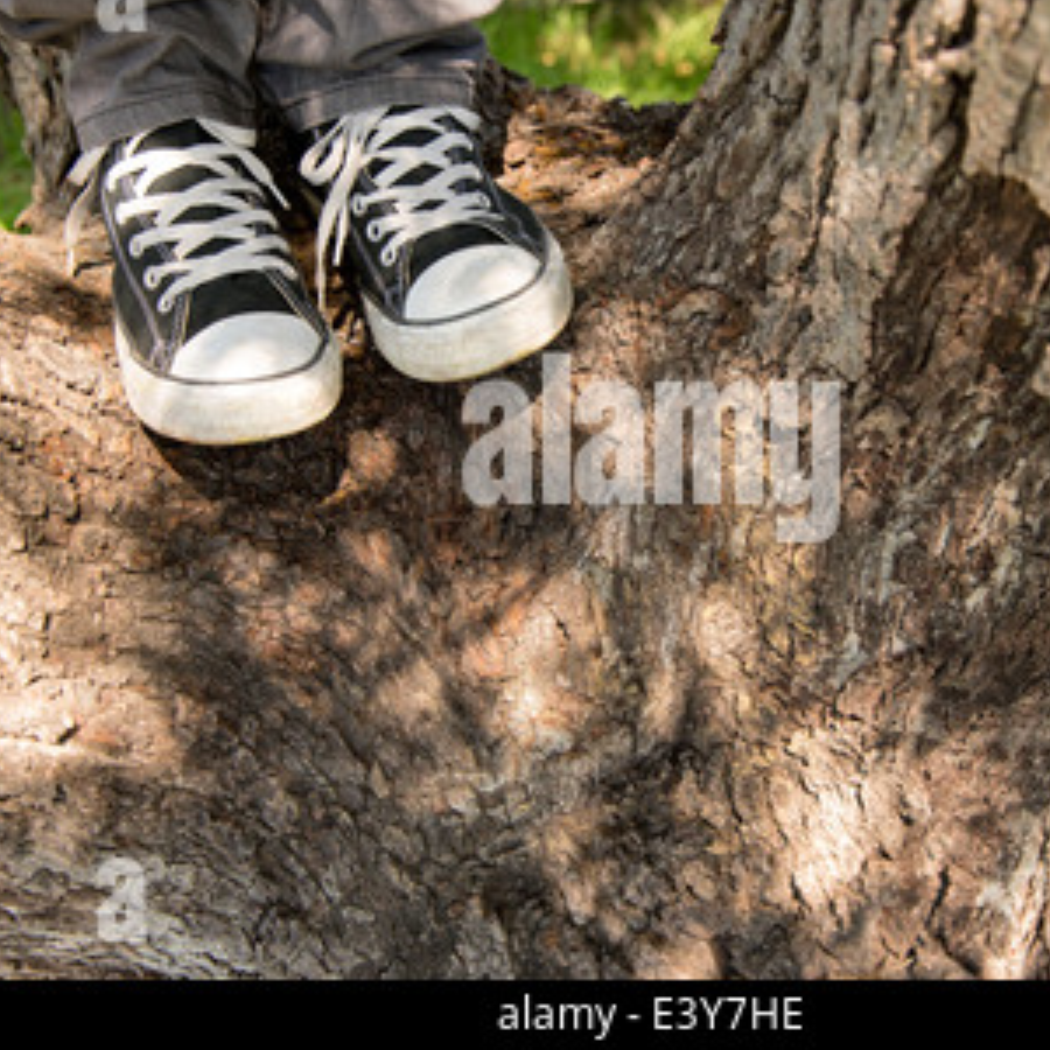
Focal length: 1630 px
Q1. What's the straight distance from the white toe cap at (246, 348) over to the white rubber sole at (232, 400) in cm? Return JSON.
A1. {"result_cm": 2.7}

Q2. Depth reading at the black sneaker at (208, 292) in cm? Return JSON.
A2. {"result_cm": 78.0}

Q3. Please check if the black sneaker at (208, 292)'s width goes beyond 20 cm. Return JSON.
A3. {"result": false}

